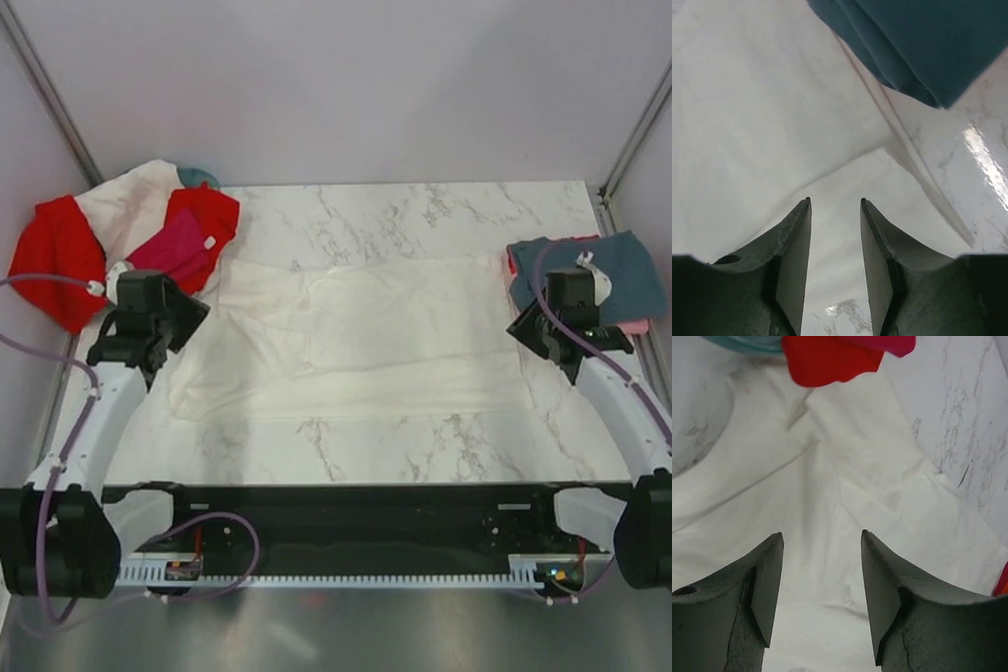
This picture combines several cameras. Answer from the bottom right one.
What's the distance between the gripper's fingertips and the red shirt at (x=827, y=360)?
That's about 11.7cm.

